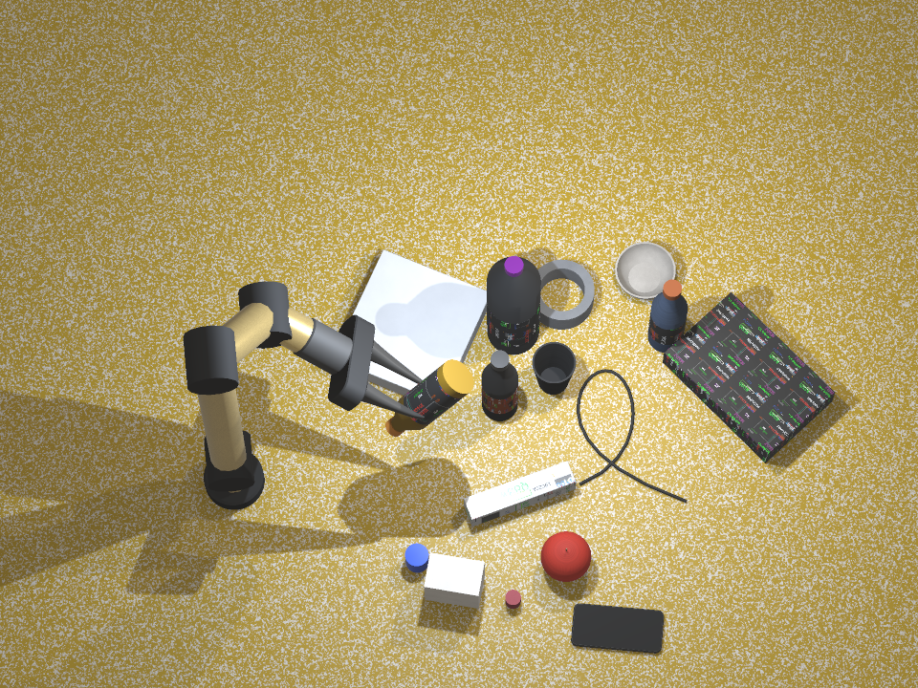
[request] how far is it the cup near (554, 367) to the box near (748, 376)
Reply in plain English.
[reply] The distance is about 0.32 m.
[request] what is distance of the bottle near (499, 388) to the camera
Reply in plain English.
[reply] 5.12 m, roughly.
[request] Say the depth of the box near (748, 376). Reply in plain English.
[reply] It's roughly 5.23 m from the lens.
